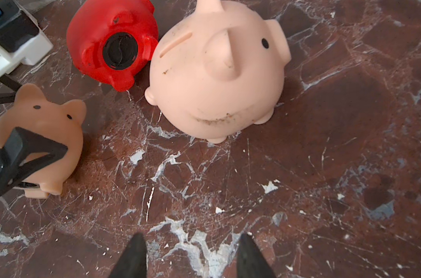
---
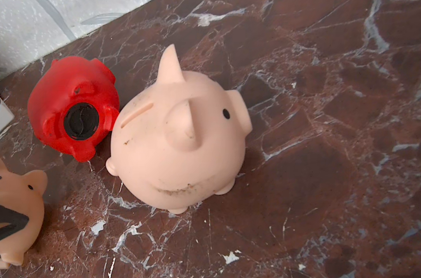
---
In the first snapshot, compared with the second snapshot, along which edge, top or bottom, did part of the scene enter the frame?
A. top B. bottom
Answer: B
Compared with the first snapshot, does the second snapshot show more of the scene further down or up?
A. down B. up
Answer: B
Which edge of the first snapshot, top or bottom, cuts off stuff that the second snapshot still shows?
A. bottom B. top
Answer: B
